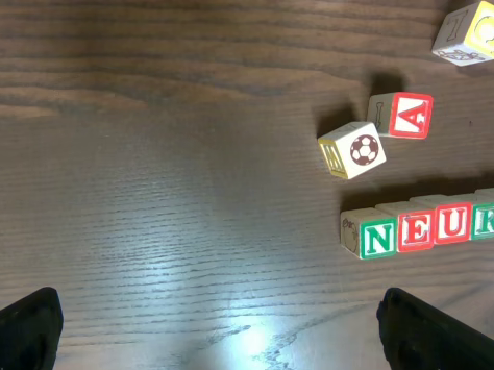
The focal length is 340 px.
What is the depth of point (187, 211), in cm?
25.5
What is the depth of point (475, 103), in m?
0.27
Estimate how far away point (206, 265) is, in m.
0.26
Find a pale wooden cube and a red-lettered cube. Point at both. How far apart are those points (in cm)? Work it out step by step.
Pale wooden cube: at (398, 109), depth: about 23.0 cm
Red-lettered cube: at (451, 228), depth: about 24.9 cm
Gap across the image: about 9.8 cm
Depth gap = 24.9 - 23.0 = 1.9 cm
Distance = sqrt(gap across the image^2 + depth gap^2) = sqrt(9.8^2 + 1.9^2) = 10.0 cm
